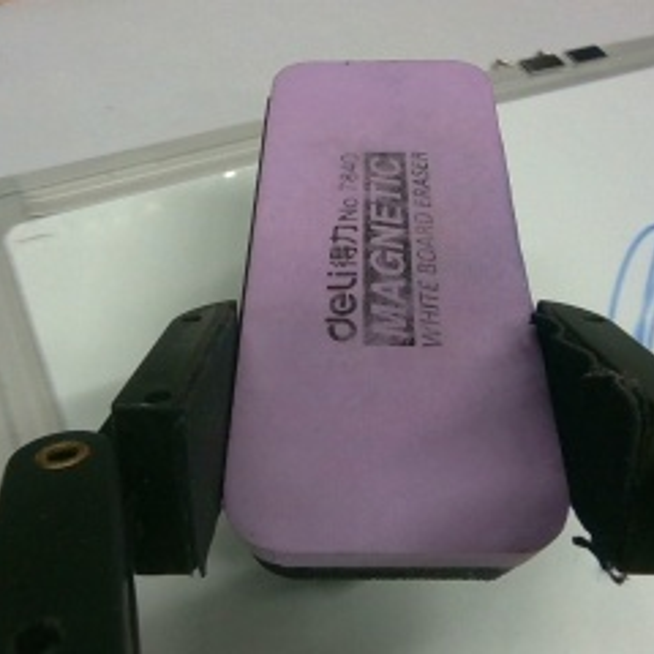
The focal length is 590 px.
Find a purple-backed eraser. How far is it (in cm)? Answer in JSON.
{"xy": [396, 461], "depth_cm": 8.0}
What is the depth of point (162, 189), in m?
0.177
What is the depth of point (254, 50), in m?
0.235
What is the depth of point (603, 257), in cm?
19.0
